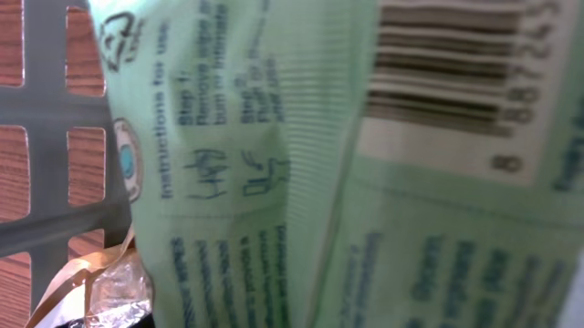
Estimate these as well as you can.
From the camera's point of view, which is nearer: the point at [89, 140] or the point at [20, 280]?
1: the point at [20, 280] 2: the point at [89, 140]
2
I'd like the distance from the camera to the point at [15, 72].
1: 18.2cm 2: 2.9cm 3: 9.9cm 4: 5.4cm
1
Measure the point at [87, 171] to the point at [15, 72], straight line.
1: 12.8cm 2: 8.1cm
2
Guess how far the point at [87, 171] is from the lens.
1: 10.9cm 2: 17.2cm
2
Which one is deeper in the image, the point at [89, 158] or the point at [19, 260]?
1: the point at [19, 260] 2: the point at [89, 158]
1
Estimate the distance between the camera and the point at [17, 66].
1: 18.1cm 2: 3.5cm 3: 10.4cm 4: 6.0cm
1
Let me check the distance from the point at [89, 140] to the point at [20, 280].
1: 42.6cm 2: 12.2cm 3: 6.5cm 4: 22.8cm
2
